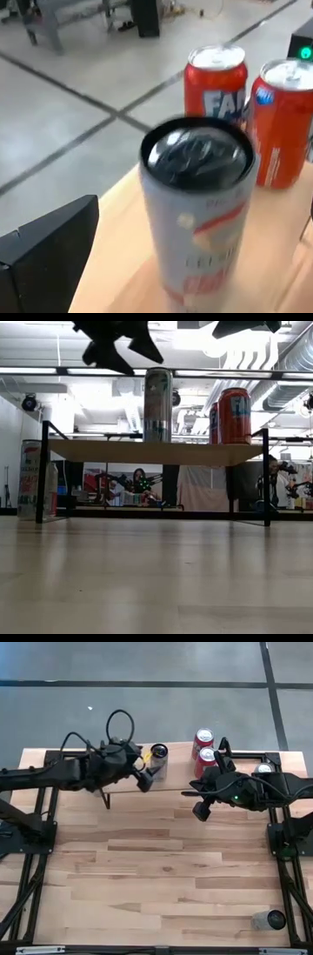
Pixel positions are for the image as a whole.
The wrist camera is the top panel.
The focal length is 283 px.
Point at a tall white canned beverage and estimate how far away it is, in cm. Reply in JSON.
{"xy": [197, 208], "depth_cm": 12.0}
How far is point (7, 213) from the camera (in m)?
1.541
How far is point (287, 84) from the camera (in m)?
0.231
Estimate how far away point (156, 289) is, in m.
0.236
